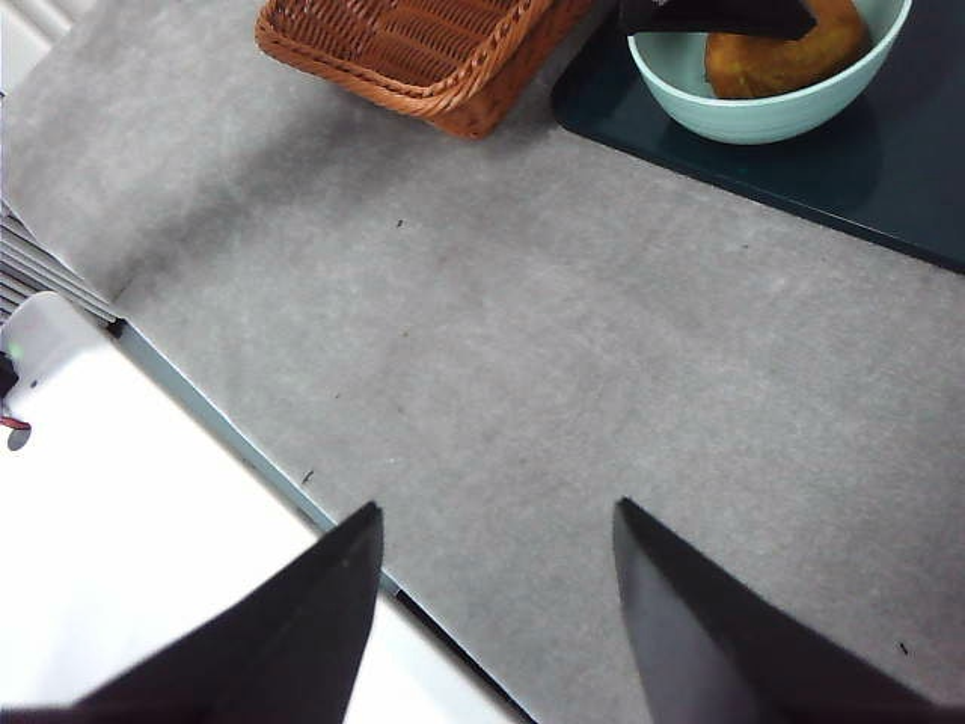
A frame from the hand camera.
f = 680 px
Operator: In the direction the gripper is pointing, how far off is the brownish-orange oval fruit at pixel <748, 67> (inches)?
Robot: 9.5
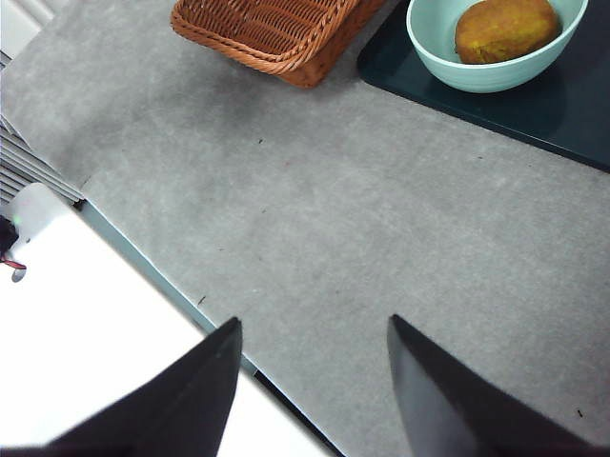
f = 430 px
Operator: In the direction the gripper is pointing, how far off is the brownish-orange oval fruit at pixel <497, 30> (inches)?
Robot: 9.3
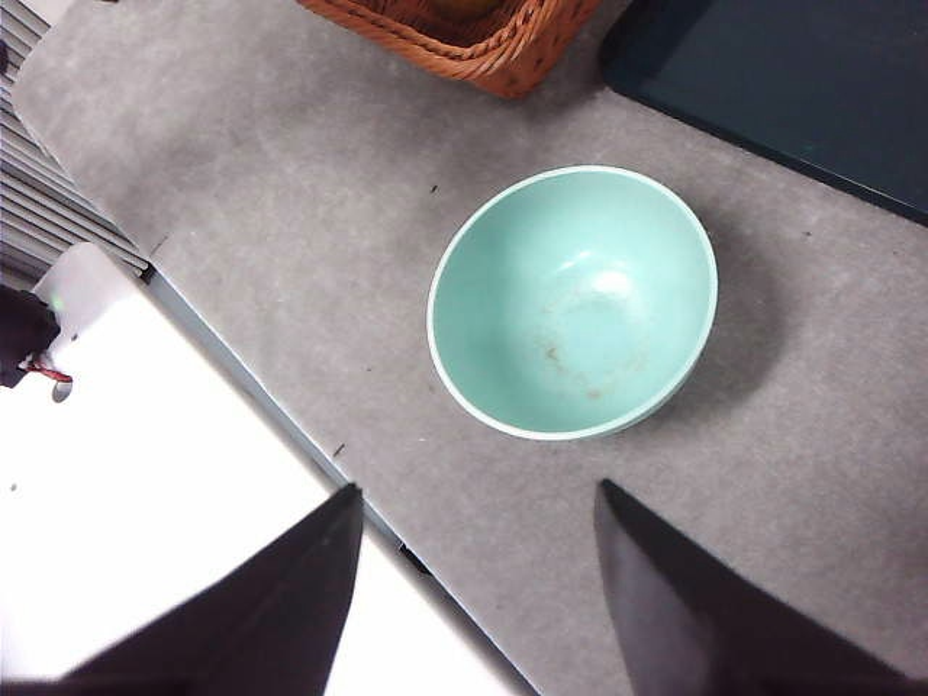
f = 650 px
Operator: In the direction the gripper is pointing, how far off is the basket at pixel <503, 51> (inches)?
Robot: 9.5
